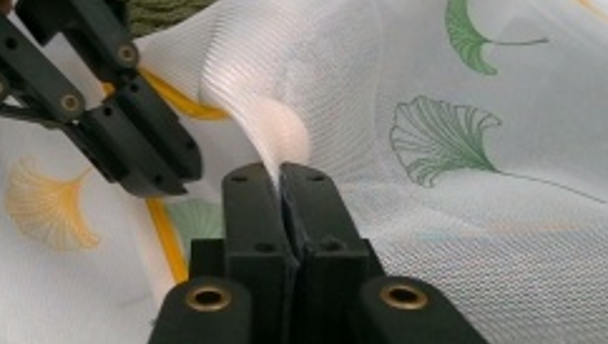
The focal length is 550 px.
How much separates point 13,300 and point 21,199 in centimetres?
4.6

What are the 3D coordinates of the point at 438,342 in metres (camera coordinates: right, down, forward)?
(0.015, 0.019, 0.065)

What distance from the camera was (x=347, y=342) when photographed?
80 millimetres

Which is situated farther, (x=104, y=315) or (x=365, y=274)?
(x=104, y=315)

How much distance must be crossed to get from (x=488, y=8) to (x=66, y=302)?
0.250 m

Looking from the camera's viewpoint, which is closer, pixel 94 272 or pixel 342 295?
pixel 342 295

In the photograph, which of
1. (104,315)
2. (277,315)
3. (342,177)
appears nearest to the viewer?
(277,315)

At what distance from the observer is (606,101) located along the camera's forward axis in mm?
285

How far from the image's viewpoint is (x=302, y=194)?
0.318ft

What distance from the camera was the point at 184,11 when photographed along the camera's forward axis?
29.2 cm

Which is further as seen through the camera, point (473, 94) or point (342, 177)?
point (473, 94)

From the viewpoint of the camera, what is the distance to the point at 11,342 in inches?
7.10

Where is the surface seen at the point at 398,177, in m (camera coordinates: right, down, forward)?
(0.039, 0.002, 0.241)

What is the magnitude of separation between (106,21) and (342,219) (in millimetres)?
121

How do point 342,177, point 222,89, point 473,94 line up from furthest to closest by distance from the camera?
1. point 473,94
2. point 342,177
3. point 222,89

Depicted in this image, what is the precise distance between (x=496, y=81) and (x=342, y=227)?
0.723 ft

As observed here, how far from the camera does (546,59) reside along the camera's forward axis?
29.3 centimetres

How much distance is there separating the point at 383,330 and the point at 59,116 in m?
0.129

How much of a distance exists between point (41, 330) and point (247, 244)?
143mm

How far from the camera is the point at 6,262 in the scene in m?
0.198

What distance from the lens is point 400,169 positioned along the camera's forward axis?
0.243 meters

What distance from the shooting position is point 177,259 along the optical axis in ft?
0.694

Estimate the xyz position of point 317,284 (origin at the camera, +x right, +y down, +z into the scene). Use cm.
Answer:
(0.2, 1.6, 8.0)
